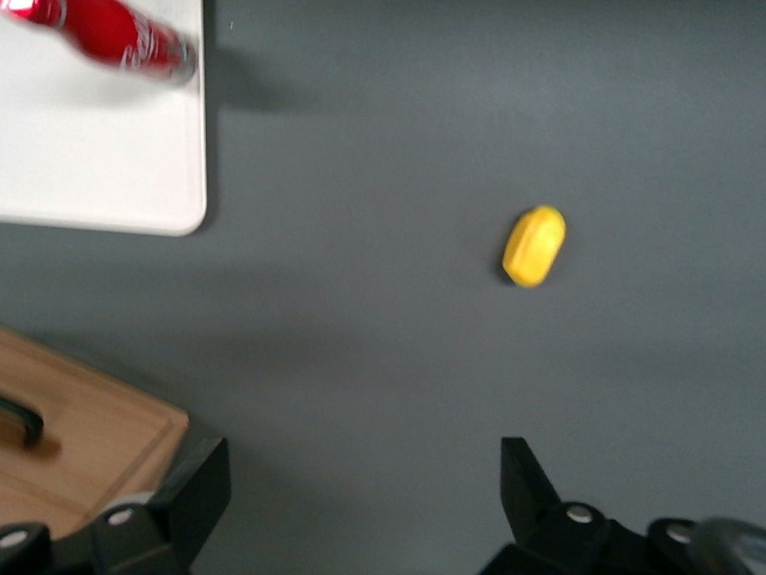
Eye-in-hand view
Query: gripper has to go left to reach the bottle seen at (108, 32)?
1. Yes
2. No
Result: 1
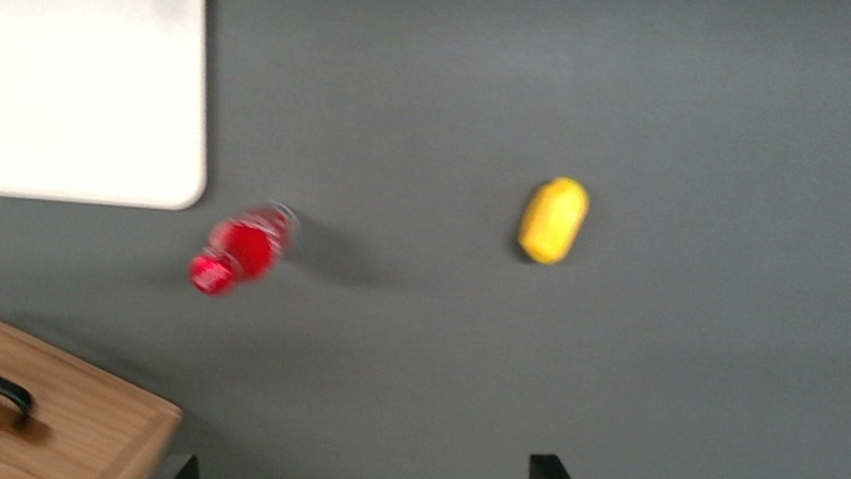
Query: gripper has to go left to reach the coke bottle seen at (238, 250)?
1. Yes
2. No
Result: 1
